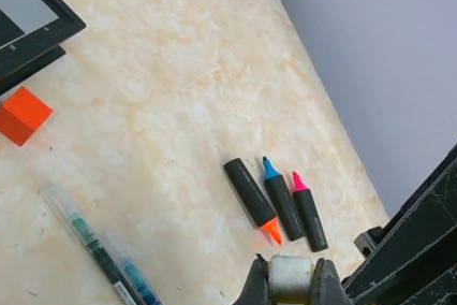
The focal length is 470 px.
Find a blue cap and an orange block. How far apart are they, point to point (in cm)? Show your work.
Blue cap: pixel (270, 172), depth ≈ 51.5 cm
Orange block: pixel (25, 112), depth ≈ 31.1 cm
Offset across the image ≈ 15.7 cm
Depth offset = 51.5 − 31.1 = 20.4 cm
Distance = √(offset across the image² + depth offset²) = √(15.7² + 20.4²) = 25.7 cm
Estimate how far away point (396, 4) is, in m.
0.705
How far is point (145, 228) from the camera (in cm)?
37.8
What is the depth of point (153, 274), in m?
0.367
